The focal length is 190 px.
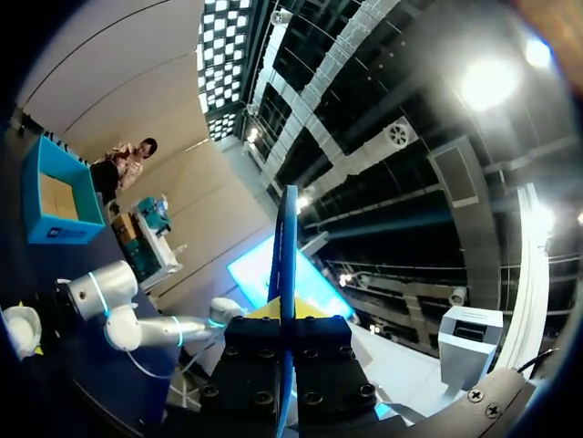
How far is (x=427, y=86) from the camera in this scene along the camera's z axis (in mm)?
1826

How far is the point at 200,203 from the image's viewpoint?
2.201m

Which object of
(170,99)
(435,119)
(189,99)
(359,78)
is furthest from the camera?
(359,78)

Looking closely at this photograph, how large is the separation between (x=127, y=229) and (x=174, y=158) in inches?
53.80

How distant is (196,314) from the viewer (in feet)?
5.944

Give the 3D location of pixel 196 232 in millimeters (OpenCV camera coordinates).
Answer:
(-1101, 100, 2089)

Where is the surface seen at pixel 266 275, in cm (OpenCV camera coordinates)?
(-20.5, 45.4, 166.0)

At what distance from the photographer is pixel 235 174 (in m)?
2.412

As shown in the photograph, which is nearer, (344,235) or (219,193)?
(219,193)

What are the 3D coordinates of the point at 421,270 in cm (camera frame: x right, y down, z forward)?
(328.7, 116.6, 389.7)

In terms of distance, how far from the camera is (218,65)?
355.0 centimetres

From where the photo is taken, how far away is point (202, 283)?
76.31 inches

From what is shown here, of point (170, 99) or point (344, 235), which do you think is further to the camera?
point (344, 235)

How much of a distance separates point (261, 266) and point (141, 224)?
1.234 meters

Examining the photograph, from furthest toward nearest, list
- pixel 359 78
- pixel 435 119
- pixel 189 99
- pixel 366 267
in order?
1. pixel 366 267
2. pixel 359 78
3. pixel 435 119
4. pixel 189 99

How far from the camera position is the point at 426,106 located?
2109mm

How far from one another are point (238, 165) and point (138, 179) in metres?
4.834

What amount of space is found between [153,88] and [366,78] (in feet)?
11.141

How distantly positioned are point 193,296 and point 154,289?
51.3 centimetres

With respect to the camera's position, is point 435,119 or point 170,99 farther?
point 435,119

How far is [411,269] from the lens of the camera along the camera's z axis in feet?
13.643

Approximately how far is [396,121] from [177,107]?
3446 mm

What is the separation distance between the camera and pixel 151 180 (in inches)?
82.60
